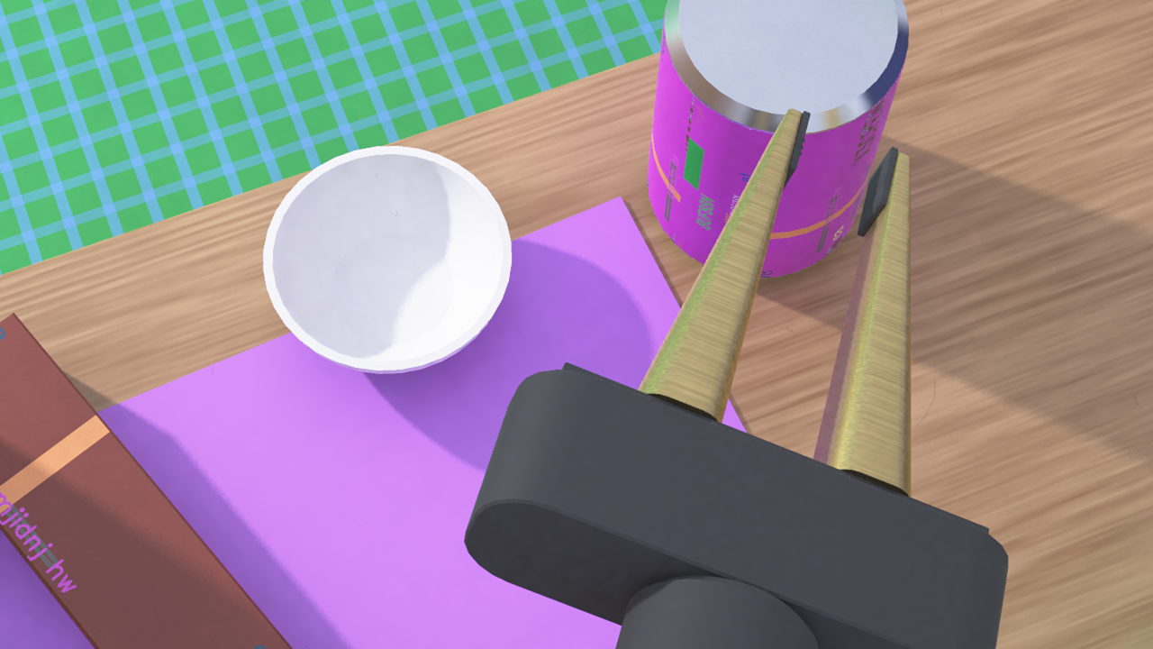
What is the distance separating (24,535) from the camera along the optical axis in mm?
641

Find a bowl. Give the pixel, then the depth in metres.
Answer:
(387, 259), 0.714 metres

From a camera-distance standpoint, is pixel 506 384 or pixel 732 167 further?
pixel 506 384

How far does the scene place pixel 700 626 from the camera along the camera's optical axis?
1.495ft

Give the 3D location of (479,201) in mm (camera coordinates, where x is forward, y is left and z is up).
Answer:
(699, 32, 41)

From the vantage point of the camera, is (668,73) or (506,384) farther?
(506,384)

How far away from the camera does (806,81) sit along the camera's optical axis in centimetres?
62.5

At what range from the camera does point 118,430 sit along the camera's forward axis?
0.692 metres

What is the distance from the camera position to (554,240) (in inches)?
28.44

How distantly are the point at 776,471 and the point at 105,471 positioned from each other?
253 mm

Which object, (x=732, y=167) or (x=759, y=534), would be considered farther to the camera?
(x=732, y=167)

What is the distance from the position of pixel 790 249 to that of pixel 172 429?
21.2 cm

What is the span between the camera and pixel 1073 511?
2.261 feet

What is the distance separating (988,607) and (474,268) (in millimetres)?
271

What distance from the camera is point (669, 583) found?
46.6 centimetres

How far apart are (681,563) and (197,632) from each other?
217 mm

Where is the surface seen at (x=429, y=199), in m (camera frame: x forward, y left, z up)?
(0.713, 0.050, 0.042)

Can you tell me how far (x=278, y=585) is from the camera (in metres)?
0.672
